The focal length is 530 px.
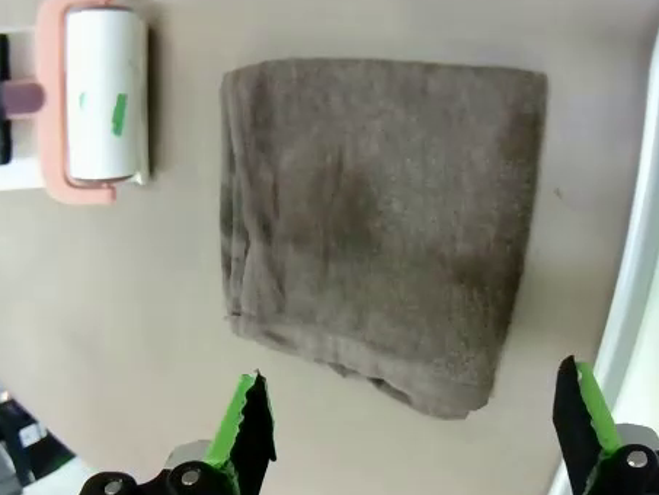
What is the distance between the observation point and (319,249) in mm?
264

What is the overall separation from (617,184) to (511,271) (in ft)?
0.192

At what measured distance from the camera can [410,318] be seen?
0.244m

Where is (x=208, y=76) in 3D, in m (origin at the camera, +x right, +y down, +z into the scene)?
(-0.070, -0.099, 0.293)

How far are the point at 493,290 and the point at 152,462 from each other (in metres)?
0.357

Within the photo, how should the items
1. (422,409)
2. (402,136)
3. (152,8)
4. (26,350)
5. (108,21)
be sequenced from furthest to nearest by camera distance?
(26,350), (152,8), (108,21), (422,409), (402,136)

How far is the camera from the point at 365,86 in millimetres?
227

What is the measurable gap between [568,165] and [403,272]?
0.088 meters

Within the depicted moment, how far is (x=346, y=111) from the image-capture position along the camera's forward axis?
0.236 m

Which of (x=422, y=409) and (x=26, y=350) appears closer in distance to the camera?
(x=422, y=409)

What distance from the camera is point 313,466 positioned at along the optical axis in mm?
321

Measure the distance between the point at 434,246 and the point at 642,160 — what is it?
0.098m

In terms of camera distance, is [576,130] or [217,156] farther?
[217,156]

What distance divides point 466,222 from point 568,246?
0.046 metres

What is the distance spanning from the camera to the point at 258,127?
10.25 inches

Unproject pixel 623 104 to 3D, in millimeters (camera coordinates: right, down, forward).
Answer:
(118, -56, 185)

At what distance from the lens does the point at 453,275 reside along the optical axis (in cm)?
22.9

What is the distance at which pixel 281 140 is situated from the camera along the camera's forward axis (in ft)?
0.850

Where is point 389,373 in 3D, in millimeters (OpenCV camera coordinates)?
(29, 62, 255)

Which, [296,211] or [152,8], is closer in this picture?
[296,211]

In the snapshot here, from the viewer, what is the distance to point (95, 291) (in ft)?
1.347

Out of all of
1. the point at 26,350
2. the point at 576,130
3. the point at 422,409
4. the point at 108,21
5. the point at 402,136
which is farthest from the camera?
the point at 26,350

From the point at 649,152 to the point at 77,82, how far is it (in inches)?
11.45
